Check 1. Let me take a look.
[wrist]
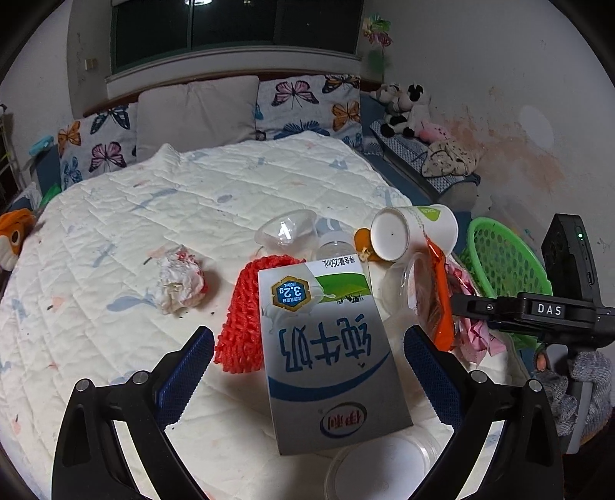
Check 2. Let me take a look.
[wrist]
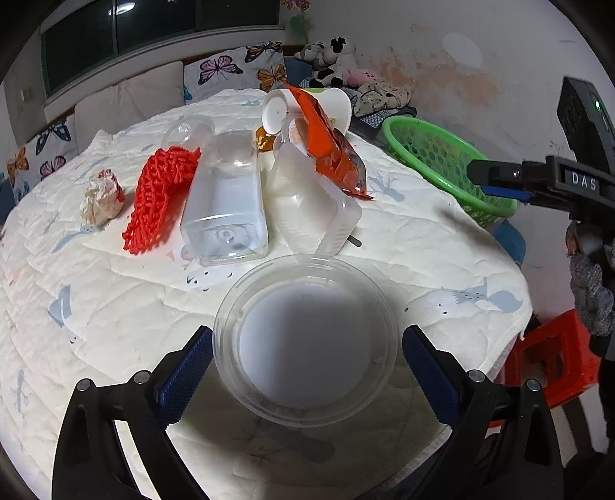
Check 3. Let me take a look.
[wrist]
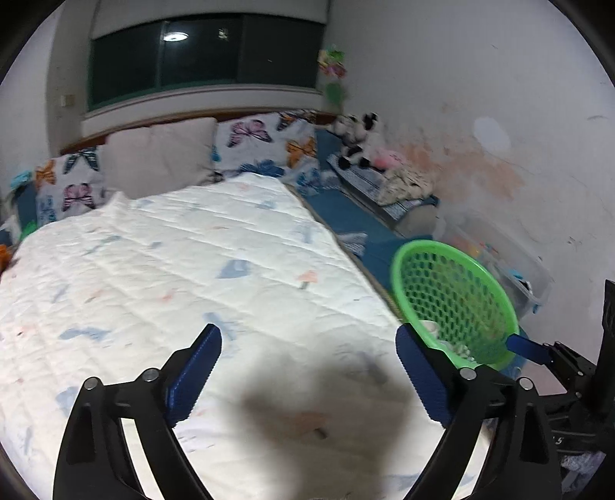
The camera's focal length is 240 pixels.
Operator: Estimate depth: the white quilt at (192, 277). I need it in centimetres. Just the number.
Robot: 28.8
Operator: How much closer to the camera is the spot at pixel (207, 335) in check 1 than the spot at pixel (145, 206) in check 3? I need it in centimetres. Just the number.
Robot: 32.1
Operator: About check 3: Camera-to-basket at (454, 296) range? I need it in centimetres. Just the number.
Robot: 43.9
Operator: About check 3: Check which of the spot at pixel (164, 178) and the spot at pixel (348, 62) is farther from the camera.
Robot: spot at pixel (348, 62)
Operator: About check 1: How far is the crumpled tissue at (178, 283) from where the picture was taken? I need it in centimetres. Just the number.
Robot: 17.1
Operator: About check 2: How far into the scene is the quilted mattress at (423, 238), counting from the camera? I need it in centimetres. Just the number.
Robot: 18.5
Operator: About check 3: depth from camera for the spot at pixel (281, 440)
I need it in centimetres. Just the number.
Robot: 15.4
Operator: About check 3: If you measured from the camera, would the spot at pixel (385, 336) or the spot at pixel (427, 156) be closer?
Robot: spot at pixel (385, 336)
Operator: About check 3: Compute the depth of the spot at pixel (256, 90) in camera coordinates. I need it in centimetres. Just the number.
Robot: 151.0
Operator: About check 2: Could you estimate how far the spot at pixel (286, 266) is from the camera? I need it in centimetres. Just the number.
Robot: 14.9
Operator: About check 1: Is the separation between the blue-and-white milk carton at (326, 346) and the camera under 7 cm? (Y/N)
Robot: N
